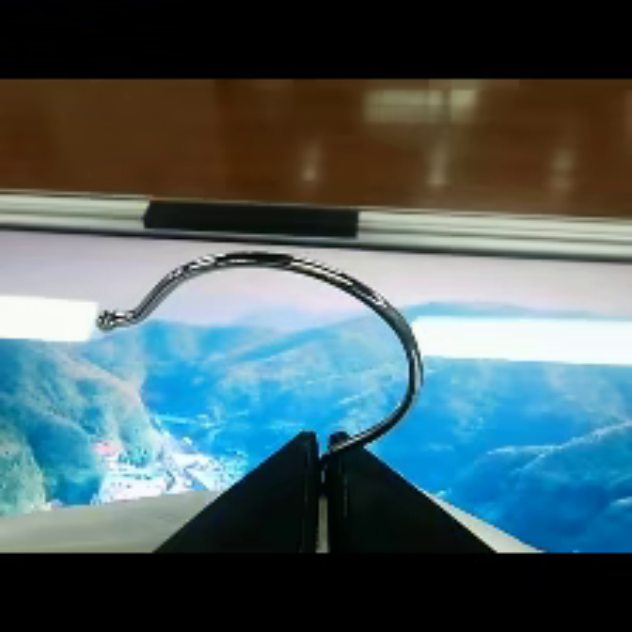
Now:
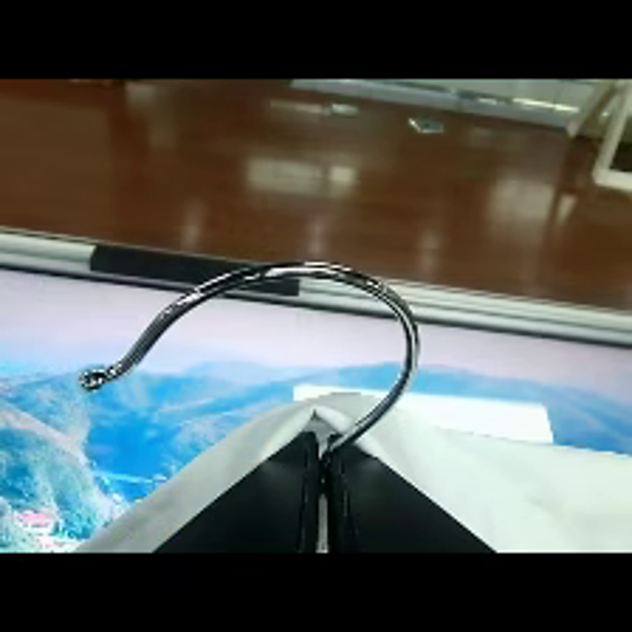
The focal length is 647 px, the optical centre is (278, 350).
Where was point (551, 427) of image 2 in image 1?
out of view
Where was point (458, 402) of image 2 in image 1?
[540, 343]
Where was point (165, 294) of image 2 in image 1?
[217, 243]
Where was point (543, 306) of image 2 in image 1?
out of view
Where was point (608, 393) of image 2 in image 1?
out of view
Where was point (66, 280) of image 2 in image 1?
[119, 236]
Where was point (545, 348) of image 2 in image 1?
out of view
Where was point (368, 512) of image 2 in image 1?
on the gripper
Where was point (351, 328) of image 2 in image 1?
[419, 265]
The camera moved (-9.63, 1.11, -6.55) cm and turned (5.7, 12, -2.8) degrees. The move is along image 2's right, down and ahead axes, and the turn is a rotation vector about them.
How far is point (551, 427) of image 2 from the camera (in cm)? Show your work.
Same point in image 1: out of view, so can't triangulate
Depth by eye: about 81.2 cm
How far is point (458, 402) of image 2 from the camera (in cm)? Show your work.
Same point in image 1: (540, 343)
Lens distortion: small
Corrected for the turn = (540, 343) rotated by (-5.7, -12, 2.8) degrees = (392, 415)
Shift in x = 392 - 458 = -66 px
Pixels from centre = 392 - 278 = 114 px
Depth = (focal length * move right - pixels from centre * move ahead) / shift = (647 * (-9.63) - 114 * (-6.55)) / (-66) = (-6230.61 - (-746.7)) / (-66) = -5483.91 / (-66) = 83.1 cm
